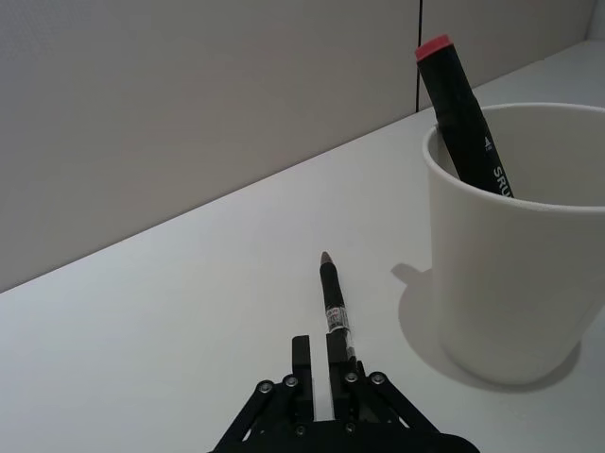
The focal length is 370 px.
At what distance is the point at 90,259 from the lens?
1.045 feet

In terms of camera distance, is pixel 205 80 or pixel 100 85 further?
pixel 205 80

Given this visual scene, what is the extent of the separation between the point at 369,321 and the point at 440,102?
142mm

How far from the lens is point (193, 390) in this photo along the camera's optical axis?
0.216 meters

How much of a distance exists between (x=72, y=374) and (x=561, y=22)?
0.763 meters

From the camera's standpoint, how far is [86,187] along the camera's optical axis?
0.306m

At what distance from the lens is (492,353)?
17.3 cm

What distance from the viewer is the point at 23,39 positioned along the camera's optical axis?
246 millimetres

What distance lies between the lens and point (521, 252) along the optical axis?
0.125 metres

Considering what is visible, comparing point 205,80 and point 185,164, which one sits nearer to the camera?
point 205,80

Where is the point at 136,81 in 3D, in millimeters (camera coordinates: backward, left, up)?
(-293, 133, 111)

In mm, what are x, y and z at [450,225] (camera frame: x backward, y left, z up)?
(-144, -57, -2)

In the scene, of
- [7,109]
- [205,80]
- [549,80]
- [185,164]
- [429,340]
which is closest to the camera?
[429,340]

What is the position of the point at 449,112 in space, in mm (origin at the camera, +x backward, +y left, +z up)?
(-156, -61, 46)

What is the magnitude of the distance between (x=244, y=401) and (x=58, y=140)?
0.236 meters

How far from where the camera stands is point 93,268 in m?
0.309

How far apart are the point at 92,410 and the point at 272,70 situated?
11.90 inches

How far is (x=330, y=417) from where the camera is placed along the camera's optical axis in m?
0.193

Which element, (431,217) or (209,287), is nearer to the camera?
(431,217)

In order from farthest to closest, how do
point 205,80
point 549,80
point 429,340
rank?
point 549,80 → point 205,80 → point 429,340

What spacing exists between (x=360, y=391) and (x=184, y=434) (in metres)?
0.113

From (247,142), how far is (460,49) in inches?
12.43

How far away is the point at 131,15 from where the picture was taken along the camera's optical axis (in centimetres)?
27.3
